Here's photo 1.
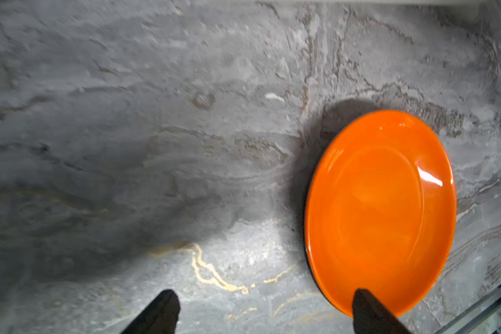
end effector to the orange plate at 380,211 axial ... 104 mm.
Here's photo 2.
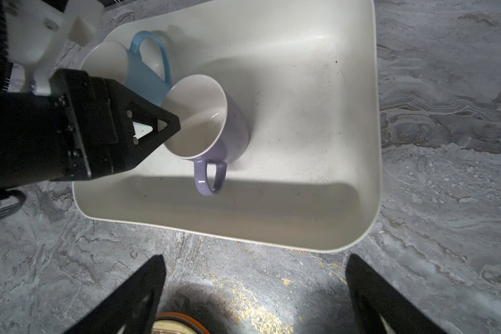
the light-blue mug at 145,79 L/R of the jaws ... Left.
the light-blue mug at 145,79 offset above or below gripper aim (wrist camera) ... 55 mm up.
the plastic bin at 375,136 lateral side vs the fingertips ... Right.
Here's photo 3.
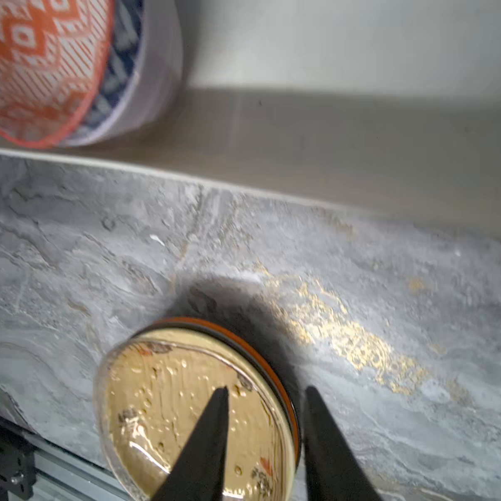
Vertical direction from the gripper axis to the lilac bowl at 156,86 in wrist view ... Up.
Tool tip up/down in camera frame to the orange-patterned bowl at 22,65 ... Up.
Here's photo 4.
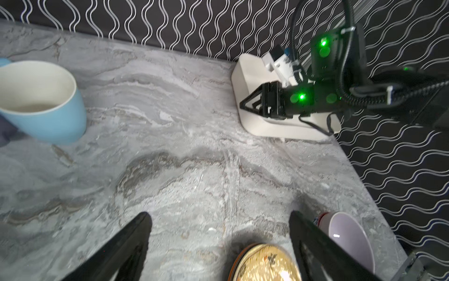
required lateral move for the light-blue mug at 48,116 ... Left.
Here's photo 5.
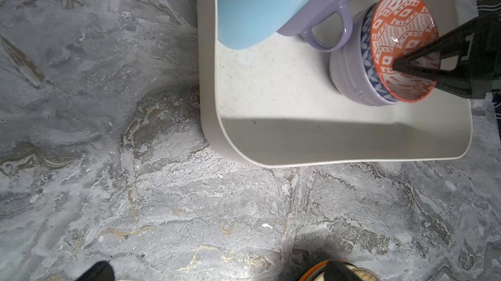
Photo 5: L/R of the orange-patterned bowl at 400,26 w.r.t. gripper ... Right.
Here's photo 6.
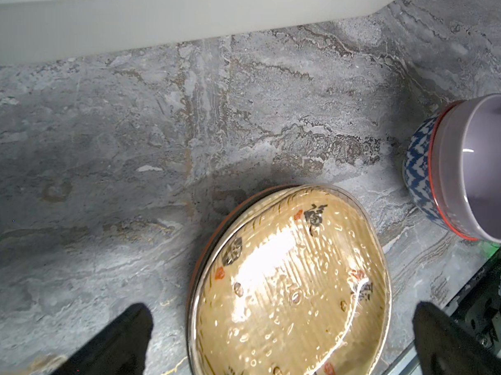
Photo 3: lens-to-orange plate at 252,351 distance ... 184 mm.
